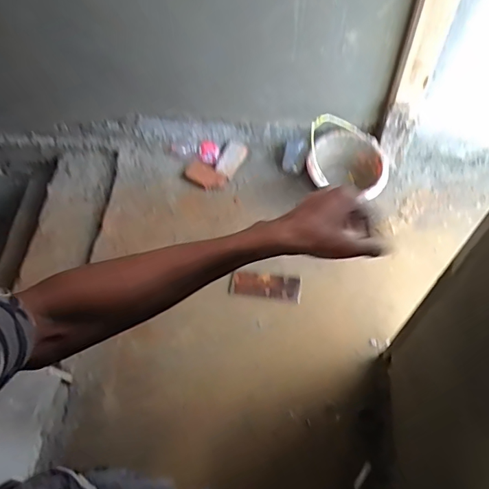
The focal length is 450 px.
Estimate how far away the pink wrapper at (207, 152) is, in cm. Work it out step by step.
Endpoints: (209, 140), (209, 165)
Real size ≈ 10.1 cm
Size in the image = 165 − 140 = 25 px
Depth = focal length × real size / size in the image = 450 × 10.1 / 25 = 181.8 cm
